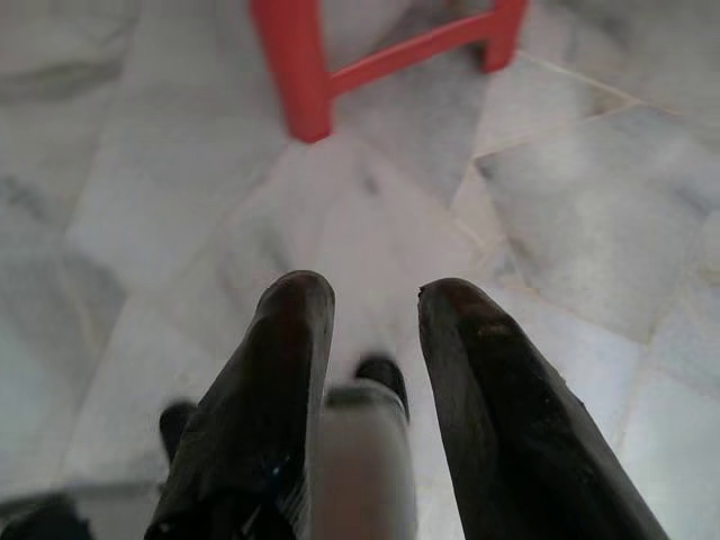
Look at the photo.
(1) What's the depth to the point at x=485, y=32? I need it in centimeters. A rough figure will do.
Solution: 55 centimeters
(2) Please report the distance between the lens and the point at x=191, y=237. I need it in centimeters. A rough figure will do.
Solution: 66 centimeters
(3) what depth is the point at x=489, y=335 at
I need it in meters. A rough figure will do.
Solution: 0.07 meters
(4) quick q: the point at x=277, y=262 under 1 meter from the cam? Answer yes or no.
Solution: Yes
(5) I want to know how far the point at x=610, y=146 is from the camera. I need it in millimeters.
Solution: 639 millimeters
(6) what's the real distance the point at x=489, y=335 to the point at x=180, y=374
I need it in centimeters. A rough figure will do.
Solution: 66 centimeters
